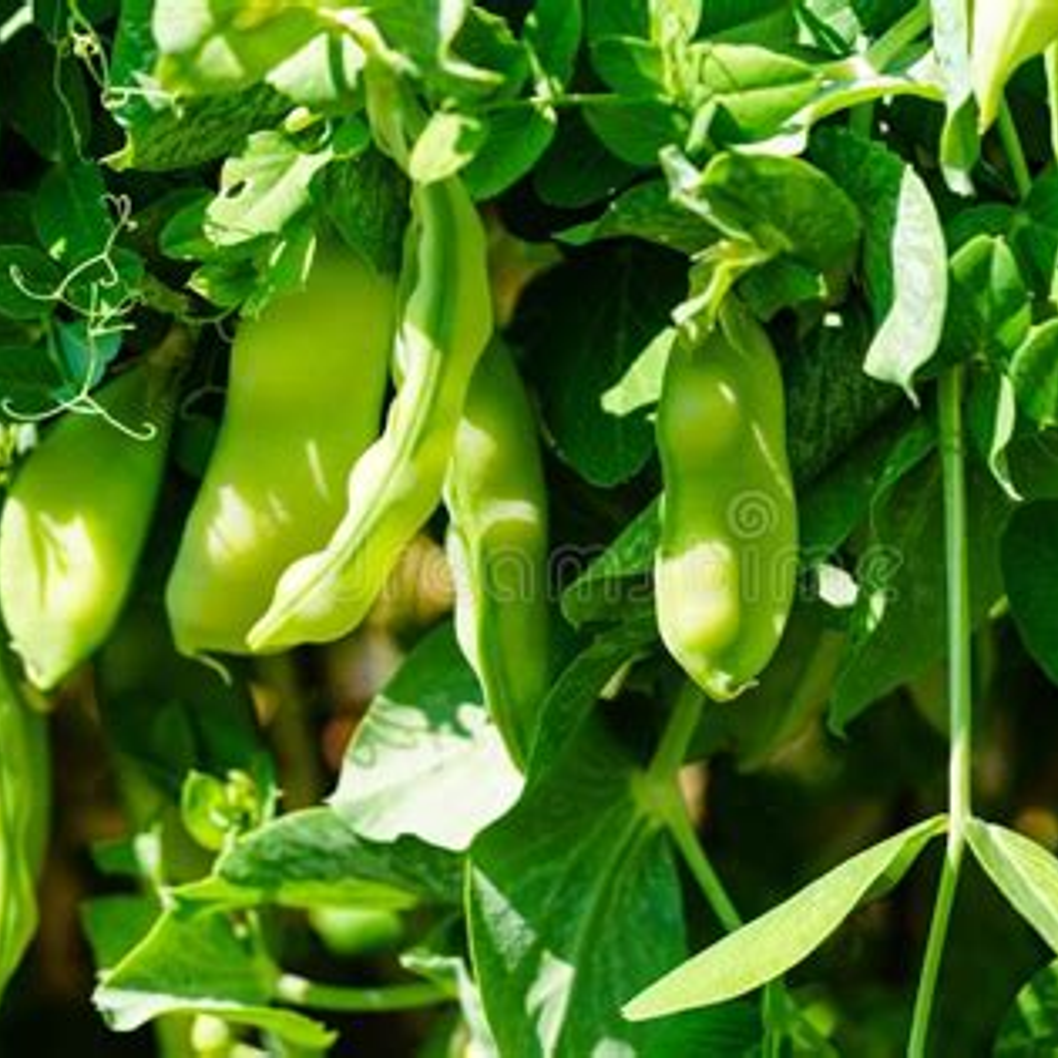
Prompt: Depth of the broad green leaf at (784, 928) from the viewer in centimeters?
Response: 61.3 centimeters.

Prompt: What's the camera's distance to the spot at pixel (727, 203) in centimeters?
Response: 59.8 centimeters.

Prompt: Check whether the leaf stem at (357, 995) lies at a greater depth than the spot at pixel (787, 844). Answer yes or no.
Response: No.

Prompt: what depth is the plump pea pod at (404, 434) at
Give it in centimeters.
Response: 60.5 centimeters.

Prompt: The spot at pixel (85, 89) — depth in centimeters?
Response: 67.1 centimeters.

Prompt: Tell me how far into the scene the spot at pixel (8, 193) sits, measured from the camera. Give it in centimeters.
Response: 68.3 centimeters.

